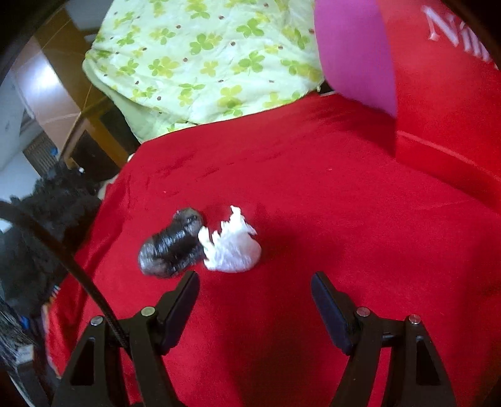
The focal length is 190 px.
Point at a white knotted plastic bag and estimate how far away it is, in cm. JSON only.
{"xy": [232, 250], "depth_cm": 17.4}
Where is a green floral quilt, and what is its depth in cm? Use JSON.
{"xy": [176, 64], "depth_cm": 52.9}
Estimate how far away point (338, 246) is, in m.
0.162
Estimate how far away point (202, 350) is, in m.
0.159
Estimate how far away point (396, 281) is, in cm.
11.8
